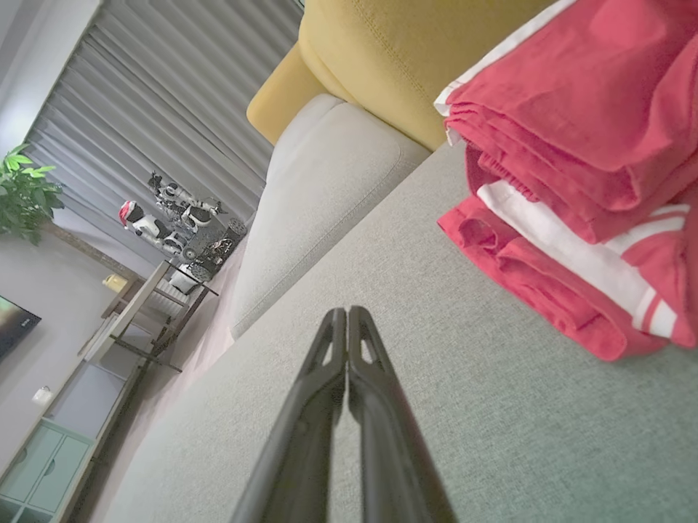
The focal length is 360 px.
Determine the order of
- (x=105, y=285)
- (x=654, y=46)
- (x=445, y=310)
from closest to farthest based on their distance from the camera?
(x=654, y=46)
(x=445, y=310)
(x=105, y=285)

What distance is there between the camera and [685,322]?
0.421 ft

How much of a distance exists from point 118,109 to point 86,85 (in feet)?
1.017

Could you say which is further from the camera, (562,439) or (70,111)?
(70,111)

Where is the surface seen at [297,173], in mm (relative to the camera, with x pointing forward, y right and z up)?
(1043, -147, 249)

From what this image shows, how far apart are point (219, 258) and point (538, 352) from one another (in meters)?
3.518

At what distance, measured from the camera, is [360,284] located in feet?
1.123

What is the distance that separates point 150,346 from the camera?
9.545 ft

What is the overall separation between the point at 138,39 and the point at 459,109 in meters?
4.028

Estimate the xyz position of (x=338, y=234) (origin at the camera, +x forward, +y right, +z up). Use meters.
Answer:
(0.666, -0.020, 0.049)

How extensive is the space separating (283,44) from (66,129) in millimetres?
2248

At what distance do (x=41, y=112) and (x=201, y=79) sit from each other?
1577mm

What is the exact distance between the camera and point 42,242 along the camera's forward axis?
3.196 m

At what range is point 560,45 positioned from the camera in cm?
20.3

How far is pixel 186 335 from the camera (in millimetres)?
2660

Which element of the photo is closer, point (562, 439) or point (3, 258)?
point (562, 439)

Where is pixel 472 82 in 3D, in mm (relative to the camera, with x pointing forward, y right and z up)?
(223, 74, 107)

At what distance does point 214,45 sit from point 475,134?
3835 millimetres

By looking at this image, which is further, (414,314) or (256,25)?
(256,25)

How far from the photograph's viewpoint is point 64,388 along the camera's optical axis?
6.947ft

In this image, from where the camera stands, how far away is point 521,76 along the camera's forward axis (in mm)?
197

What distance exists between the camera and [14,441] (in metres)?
1.960

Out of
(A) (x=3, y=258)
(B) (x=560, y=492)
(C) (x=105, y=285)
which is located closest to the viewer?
(B) (x=560, y=492)
